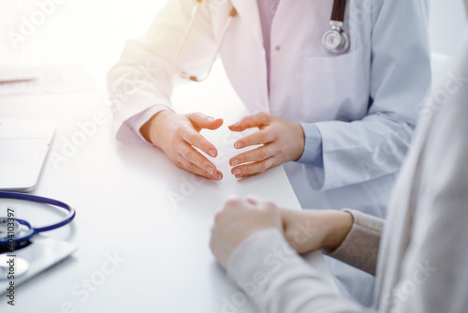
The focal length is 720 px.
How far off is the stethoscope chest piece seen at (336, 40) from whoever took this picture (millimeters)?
Depth: 1275 mm.
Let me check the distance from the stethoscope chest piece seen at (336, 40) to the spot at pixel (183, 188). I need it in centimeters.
Best guess: 40.1 cm.
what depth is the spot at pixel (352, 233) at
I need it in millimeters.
Close to 1004 mm.
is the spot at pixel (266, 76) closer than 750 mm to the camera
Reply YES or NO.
NO
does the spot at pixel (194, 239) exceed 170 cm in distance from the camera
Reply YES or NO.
NO
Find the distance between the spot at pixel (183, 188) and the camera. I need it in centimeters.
It's 110.6 cm away.
